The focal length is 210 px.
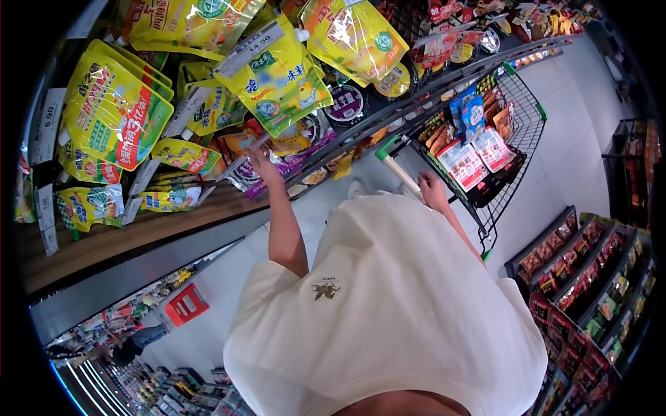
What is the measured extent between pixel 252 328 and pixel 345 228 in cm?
24.5

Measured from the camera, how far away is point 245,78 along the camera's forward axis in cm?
26.8

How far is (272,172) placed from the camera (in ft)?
1.87

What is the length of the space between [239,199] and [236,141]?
41.2 cm

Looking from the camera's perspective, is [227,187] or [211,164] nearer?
[211,164]

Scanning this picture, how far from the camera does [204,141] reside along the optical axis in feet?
1.38

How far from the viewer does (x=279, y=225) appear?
0.53 meters

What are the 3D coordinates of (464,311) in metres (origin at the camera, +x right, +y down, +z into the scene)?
(0.133, 0.107, 0.185)

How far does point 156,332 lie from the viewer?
3.77 metres

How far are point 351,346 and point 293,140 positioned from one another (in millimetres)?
585

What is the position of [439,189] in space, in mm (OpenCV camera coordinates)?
(286, -67, 573)

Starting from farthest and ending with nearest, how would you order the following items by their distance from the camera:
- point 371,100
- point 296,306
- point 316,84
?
1. point 371,100
2. point 316,84
3. point 296,306

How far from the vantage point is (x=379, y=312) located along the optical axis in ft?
0.65

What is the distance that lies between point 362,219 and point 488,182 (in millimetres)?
767

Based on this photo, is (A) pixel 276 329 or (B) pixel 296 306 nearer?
(A) pixel 276 329

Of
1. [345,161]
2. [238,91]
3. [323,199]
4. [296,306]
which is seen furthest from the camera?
[323,199]

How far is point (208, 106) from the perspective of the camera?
314 millimetres

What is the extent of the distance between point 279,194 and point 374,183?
46.76 inches

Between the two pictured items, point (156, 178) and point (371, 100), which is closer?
point (156, 178)

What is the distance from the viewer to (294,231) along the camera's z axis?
0.54 metres

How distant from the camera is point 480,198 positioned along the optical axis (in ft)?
2.60

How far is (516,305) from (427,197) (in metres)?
0.40

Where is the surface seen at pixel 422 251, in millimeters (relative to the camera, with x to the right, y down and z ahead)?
(116, 55, 286)
